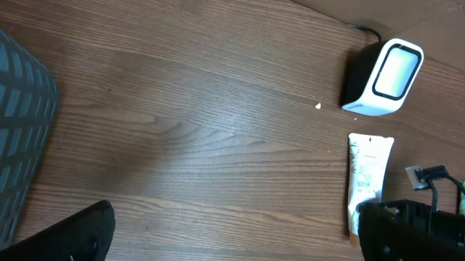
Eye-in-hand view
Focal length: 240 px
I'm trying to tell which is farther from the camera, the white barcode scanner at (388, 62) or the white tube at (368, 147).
The white tube

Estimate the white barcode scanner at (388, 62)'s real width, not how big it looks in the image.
0.103m

